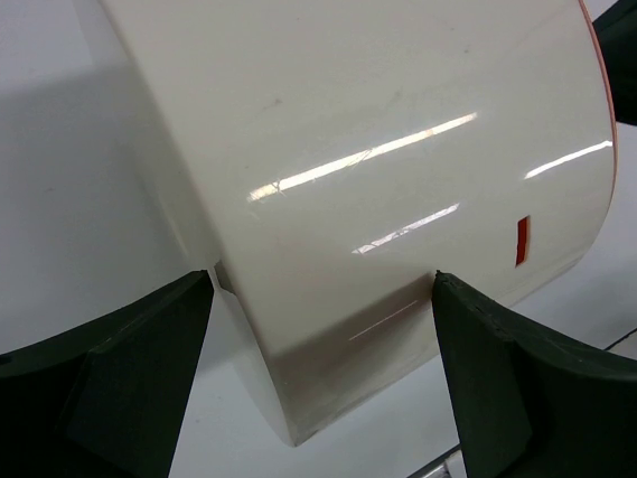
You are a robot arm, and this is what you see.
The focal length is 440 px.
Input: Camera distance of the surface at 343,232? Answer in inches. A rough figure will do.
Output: 5 inches
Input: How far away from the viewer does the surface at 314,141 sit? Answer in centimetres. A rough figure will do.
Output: 12 centimetres
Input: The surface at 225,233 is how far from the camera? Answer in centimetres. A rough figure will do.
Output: 11 centimetres
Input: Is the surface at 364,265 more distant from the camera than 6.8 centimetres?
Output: yes
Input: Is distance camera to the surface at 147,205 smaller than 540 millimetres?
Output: yes
